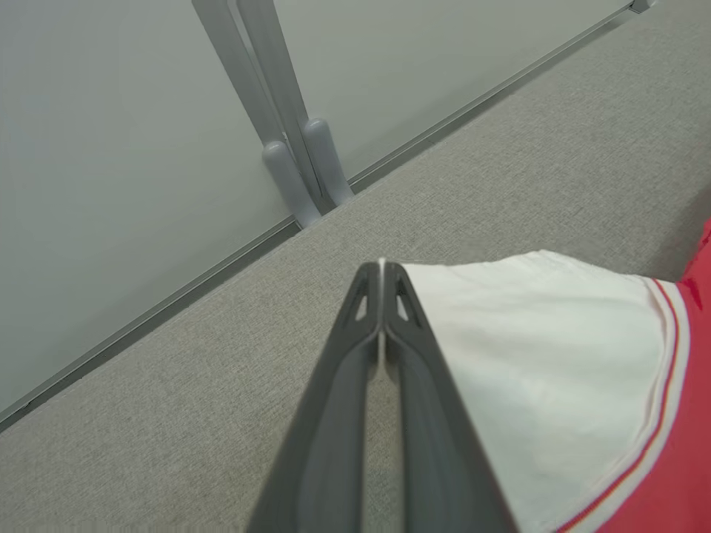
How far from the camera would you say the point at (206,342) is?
Approximately 9.8 inches.

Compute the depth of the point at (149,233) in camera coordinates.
Approximately 20.0 inches.

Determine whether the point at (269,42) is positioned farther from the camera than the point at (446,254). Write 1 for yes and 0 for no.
1

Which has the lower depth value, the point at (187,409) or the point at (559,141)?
The point at (187,409).

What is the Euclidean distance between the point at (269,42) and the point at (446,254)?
Approximately 13.4 inches.

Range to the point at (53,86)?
Approximately 12.9 inches.

